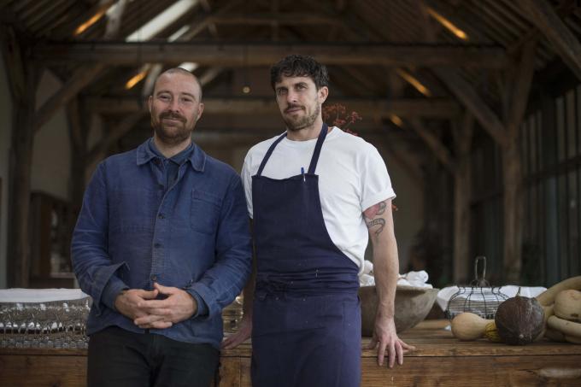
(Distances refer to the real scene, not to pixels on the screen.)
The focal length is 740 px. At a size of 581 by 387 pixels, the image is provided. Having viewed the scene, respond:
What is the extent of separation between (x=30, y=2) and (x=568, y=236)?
23.4 ft

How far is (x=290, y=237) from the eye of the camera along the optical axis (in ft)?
6.72

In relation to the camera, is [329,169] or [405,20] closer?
[329,169]

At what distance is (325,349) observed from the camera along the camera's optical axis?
1964 mm

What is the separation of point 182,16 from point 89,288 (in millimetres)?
10789

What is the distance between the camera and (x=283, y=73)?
2.08 meters

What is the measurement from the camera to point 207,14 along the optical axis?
12438 millimetres

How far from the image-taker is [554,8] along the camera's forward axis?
7.94 metres

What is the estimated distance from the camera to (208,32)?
14.3 metres

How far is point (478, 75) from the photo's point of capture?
1131 centimetres

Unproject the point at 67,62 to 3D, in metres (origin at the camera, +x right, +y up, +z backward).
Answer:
(-2.67, 1.57, -8.88)

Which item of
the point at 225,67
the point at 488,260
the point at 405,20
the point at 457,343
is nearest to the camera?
the point at 457,343

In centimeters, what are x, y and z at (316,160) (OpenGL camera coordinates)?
(7, 9, -209)

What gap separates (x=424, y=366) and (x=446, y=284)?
8984 mm

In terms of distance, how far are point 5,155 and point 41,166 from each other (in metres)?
1.73

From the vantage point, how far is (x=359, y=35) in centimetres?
1264

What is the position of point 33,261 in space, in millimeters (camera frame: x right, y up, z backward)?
(-3457, -920, -9969)

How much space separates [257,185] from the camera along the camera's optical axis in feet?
7.02

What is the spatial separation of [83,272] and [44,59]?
24.8 ft

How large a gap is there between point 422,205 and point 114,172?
14137mm

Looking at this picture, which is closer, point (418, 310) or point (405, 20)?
point (418, 310)

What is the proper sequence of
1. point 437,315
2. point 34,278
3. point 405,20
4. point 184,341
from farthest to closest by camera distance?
point 405,20 → point 34,278 → point 437,315 → point 184,341

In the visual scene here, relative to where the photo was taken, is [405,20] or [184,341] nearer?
[184,341]
